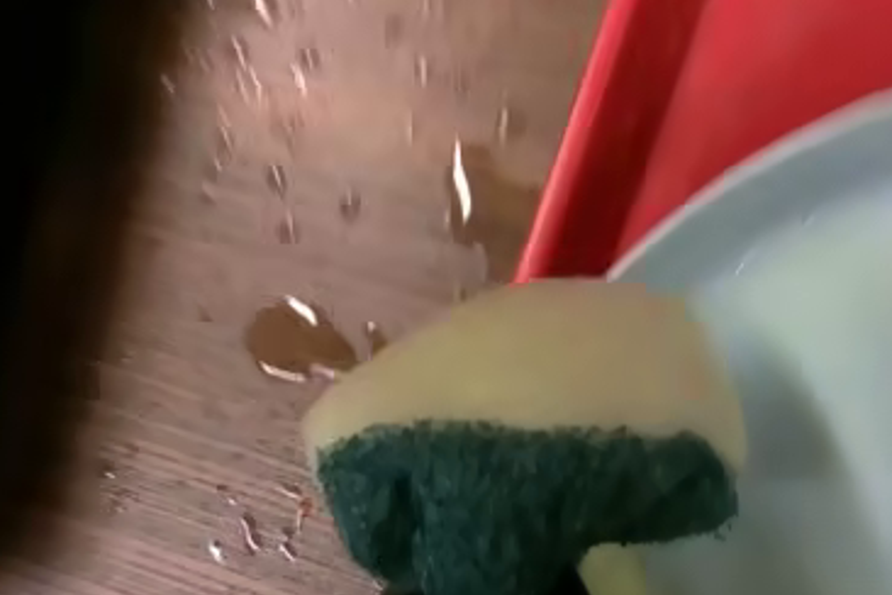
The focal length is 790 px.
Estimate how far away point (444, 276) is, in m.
0.151
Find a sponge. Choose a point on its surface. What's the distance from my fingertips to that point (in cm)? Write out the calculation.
Where the fingertips would meet: pixel (481, 574), depth ≈ 9.5 cm
Sponge: pixel (530, 437), depth ≈ 7.2 cm
Ahead = object depth - fingertip depth = 7.2 - 9.5 = -2.3 cm
Right of the fingertips ≈ 0.5 cm
Down from the fingertips ≈ -2.1 cm
Total distance = sqrt(ahead^2 + right^2 + down^2) = sqrt((-2.3)^2 + 0.5^2 + (-2.1)^2) = 3.2 cm
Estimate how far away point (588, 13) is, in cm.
14.3
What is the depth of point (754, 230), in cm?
12.3
